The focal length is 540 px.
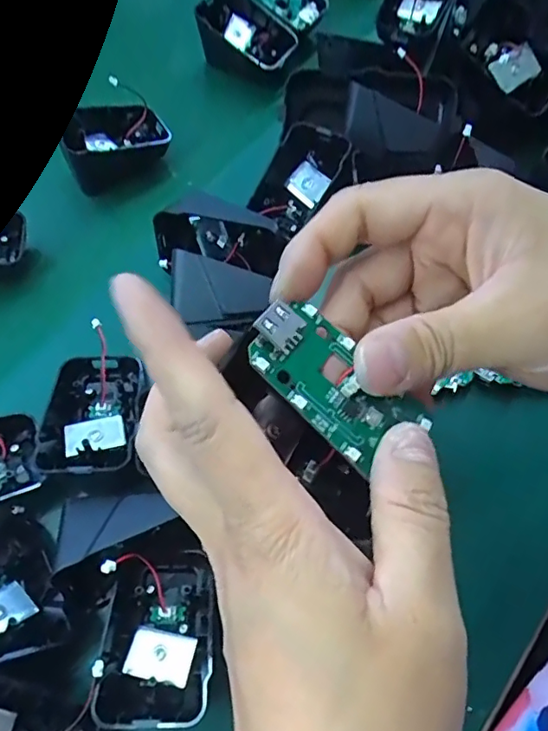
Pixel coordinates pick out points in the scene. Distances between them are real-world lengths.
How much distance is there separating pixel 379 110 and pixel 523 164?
9.2 cm

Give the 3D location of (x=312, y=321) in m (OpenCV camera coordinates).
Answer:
(0.012, -0.013, 0.168)

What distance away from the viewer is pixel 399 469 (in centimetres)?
14.4

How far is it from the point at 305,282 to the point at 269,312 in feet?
0.054

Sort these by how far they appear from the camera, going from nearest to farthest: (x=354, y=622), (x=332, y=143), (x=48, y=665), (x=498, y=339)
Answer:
(x=354, y=622), (x=498, y=339), (x=48, y=665), (x=332, y=143)

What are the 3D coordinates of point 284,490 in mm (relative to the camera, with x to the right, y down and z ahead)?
(3, 31, 132)

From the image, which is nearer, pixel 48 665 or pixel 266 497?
pixel 266 497

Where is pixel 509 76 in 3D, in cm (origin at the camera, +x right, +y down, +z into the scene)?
(14.7, -18.0, 34.8)

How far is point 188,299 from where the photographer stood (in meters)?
0.283

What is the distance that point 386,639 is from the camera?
11.6cm

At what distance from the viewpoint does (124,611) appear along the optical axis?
0.759ft

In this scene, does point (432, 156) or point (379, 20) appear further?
point (379, 20)

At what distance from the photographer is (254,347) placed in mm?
159

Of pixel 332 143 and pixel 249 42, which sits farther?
pixel 249 42

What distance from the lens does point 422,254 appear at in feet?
0.582

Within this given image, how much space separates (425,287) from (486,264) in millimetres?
25

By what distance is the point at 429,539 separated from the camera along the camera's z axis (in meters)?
0.132

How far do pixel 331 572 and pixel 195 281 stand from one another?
0.629ft

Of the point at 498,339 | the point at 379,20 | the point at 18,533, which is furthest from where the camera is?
the point at 379,20

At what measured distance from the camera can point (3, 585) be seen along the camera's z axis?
24.2 centimetres

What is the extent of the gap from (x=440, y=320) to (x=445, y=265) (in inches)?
1.11

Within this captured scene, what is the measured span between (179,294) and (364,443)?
0.517 ft

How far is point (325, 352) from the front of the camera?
0.167 metres
